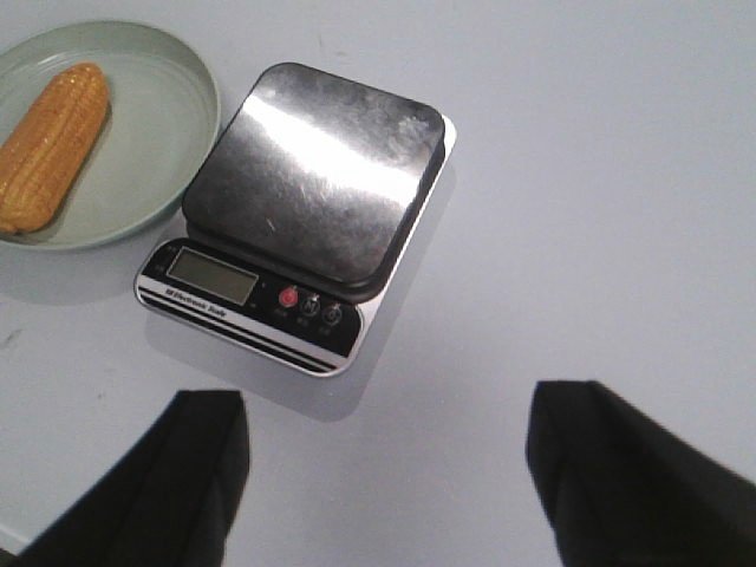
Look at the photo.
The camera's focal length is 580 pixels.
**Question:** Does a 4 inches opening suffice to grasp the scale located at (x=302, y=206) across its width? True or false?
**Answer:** False.

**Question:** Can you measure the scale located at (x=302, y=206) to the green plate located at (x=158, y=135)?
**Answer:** Roughly 5.6 inches in a straight line.

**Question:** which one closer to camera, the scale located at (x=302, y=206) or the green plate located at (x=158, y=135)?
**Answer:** The scale is closer to the camera.

